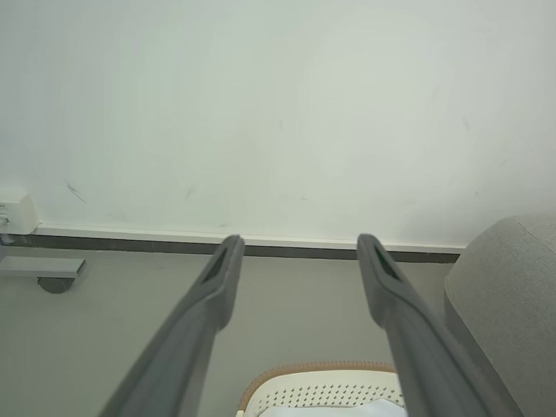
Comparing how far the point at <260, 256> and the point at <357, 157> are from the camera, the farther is the point at <260, 256>.
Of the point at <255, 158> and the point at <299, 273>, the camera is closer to the point at <255, 158>.
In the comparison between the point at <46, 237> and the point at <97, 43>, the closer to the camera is the point at <97, 43>.
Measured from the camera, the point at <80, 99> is 57.8cm away.
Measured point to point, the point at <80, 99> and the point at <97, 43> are 11.6cm apart.
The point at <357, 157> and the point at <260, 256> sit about 38.3cm from each other.
